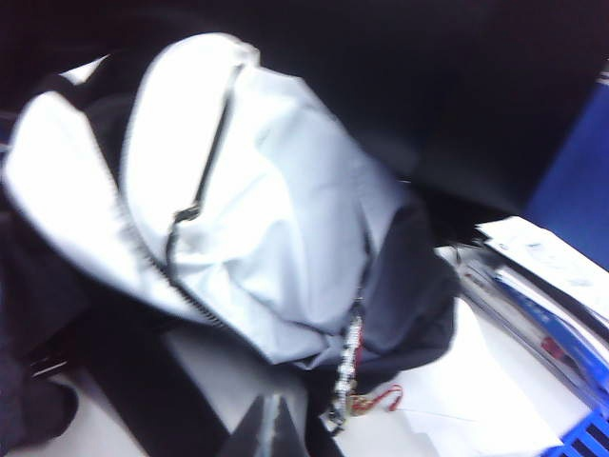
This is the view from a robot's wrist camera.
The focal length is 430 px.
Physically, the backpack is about 0.46 m in length.
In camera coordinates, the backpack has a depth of 0.35 m.
